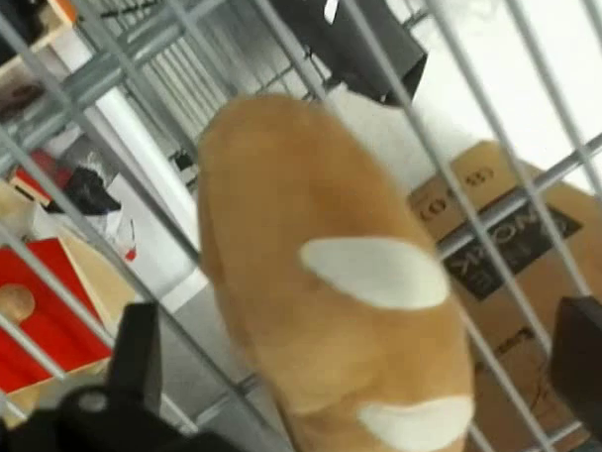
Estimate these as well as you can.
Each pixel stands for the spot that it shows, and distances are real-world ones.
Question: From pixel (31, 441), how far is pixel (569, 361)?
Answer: 0.114 m.

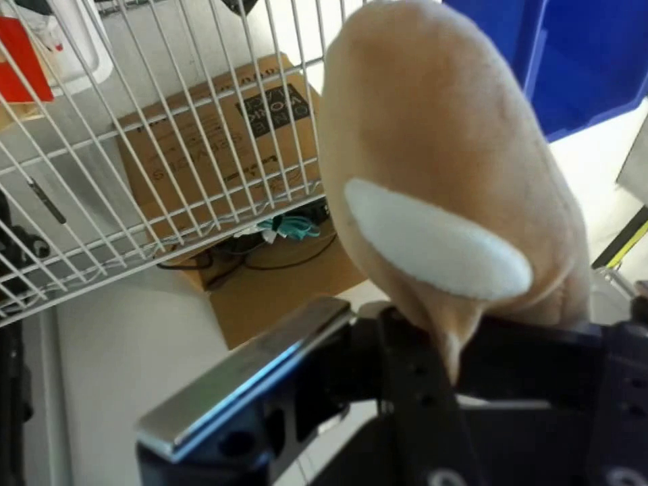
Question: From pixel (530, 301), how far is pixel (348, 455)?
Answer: 0.059 m.

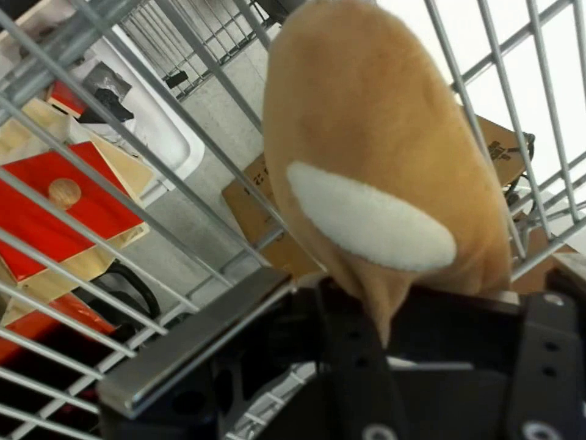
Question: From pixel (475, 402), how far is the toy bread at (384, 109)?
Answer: 0.067 m.

